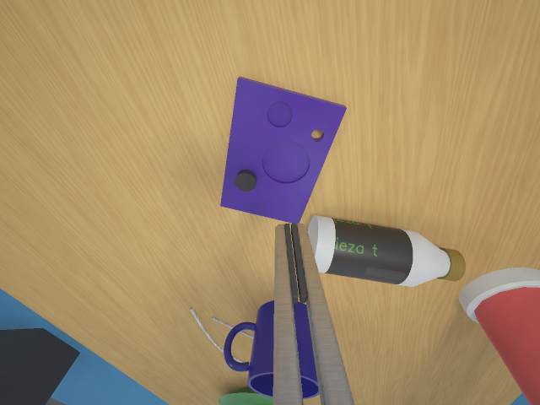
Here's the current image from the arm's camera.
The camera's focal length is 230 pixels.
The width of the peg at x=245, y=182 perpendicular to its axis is 0.018 m.
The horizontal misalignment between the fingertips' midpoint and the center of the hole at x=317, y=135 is 0.021 m.
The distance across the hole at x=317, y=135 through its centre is 0.010 m.
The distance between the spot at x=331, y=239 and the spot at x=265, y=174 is 0.080 m.
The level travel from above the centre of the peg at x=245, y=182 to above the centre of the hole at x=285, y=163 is 0.038 m.
